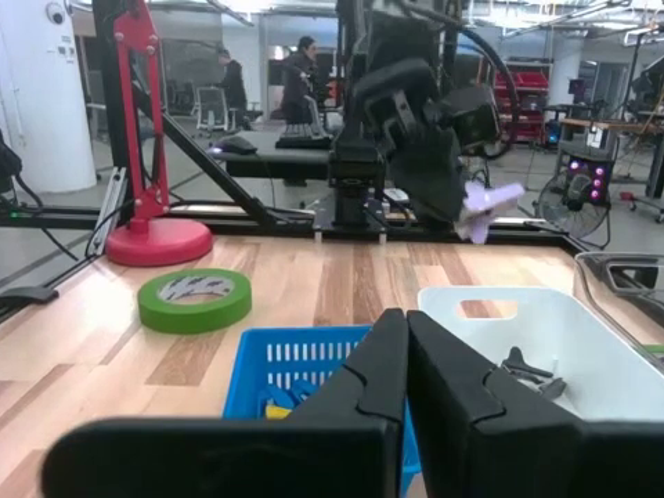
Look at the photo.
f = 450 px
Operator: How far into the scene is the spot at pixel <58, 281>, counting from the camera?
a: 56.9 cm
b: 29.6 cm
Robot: a
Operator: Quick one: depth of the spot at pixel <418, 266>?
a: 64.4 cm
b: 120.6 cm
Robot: a
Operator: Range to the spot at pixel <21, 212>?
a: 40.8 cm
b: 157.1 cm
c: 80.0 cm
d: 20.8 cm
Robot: c
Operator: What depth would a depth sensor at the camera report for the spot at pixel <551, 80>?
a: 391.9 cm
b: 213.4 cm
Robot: a
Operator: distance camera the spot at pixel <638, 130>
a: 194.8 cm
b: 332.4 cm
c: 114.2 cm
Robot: b
